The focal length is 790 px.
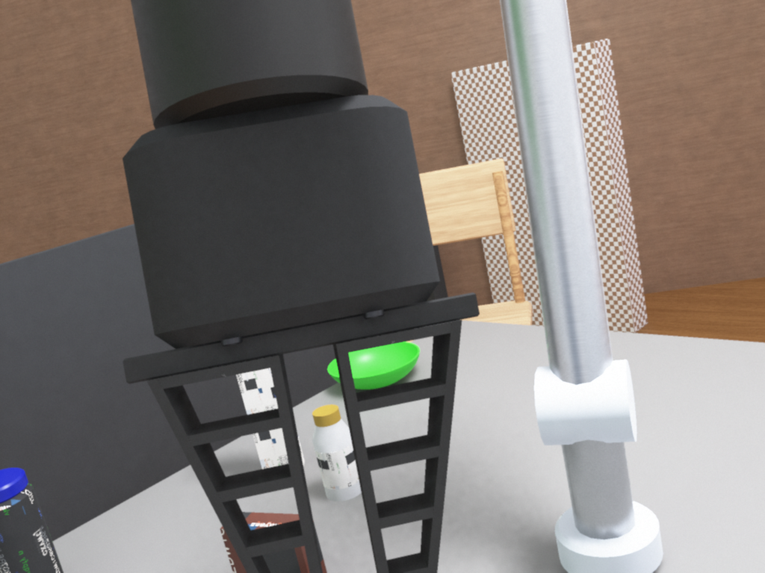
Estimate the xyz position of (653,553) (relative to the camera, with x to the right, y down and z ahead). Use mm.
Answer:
(223, 220, 648)

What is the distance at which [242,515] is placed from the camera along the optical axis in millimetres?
202

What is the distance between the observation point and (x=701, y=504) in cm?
73.2

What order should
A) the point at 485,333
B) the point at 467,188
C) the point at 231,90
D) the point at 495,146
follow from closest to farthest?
the point at 231,90, the point at 485,333, the point at 467,188, the point at 495,146

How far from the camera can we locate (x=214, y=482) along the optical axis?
7.42 inches

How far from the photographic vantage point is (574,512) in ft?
2.20

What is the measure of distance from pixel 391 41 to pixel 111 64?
1.31 meters

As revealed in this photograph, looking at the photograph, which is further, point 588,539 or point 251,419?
point 588,539

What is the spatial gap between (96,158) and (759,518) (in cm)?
357.8

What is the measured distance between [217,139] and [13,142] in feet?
13.36

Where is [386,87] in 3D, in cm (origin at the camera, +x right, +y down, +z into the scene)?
(1.8, -85.6, 337.9)

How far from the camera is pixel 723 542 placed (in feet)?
2.21

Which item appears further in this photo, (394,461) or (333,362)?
(333,362)

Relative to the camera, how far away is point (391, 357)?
49.69 inches

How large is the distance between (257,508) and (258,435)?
0.09m

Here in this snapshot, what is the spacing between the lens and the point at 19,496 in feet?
2.56

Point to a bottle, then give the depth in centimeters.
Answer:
(335, 454), 86.6 centimeters

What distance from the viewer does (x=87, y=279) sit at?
1238mm
